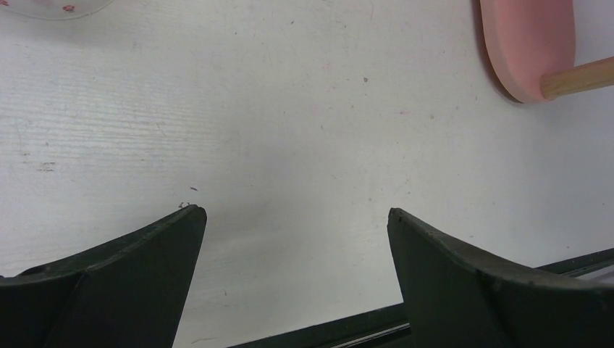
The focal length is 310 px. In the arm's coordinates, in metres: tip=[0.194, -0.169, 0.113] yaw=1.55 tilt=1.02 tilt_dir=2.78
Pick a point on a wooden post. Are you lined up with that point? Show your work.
Wooden post: pixel (579, 76)
Going straight down, the gripper lands at: (235, 205)
Gap right in the picture ≈ 0.368 m
Gap up in the picture ≈ 0.144 m
Picture right, in the arm's axes = (cos(yaw), sin(yaw)) = (cos(1.55), sin(1.55)) = (0.021, 1.000)
Picture up, in the arm's axes = (-sin(yaw), cos(yaw)) = (-1.000, 0.021)
Move = gap right × picture right + gap up × picture up = 0.368 × (0.021, 1.000) + 0.144 × (-1.000, 0.021) = (-0.136, 0.371) m
Goal = tip + move = (0.194, -0.169) + (-0.136, 0.371) = (0.058, 0.202) m
Distance to move = √((-0.136)² + 0.371²) = 0.395 m
Lined up (within 0.02 m)? 0.395 ≥ 0.02, so no
